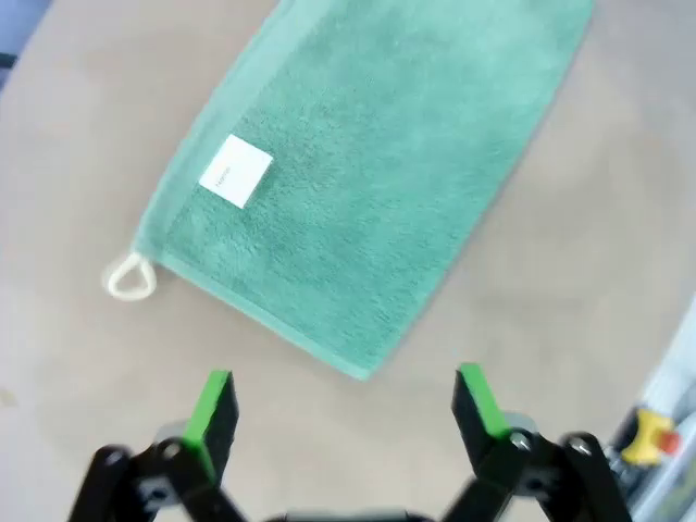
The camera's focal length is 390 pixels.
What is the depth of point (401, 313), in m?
0.239
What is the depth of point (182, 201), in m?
0.209
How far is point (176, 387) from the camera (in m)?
0.229
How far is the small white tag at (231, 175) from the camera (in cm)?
21.4
